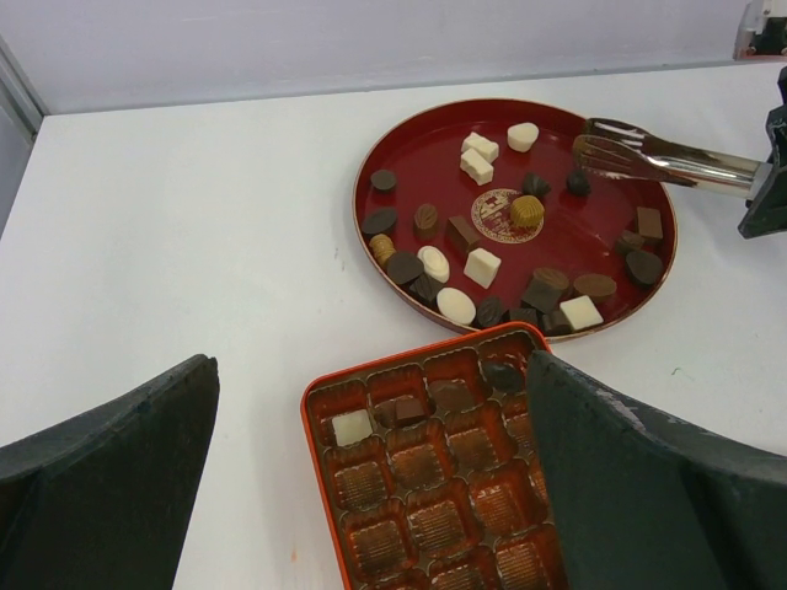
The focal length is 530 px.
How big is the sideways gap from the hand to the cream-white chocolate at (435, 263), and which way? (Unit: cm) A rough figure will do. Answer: 6 cm to the right
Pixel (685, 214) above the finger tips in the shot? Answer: yes
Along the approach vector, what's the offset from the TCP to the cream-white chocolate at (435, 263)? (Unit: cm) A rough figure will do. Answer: 25 cm
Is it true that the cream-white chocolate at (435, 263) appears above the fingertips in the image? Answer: yes
